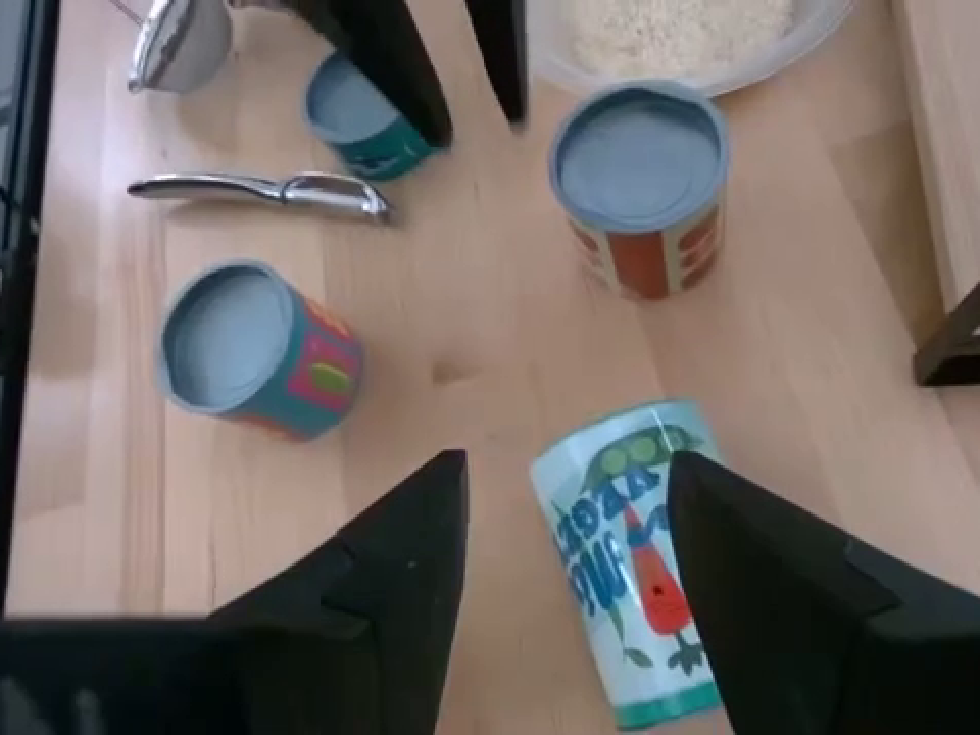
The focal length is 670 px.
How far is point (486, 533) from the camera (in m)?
0.26
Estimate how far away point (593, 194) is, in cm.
23.2
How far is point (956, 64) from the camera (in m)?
0.23
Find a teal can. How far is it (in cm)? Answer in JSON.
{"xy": [360, 125], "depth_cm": 31.3}
